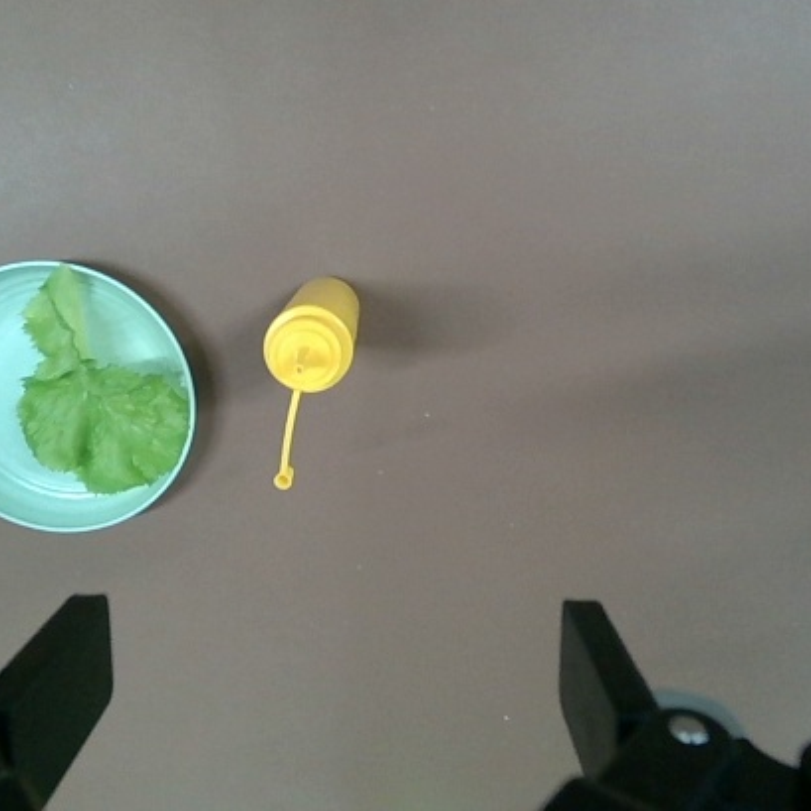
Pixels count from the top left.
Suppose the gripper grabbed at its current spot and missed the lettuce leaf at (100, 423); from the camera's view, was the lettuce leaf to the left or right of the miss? Left
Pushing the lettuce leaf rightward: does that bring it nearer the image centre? Yes
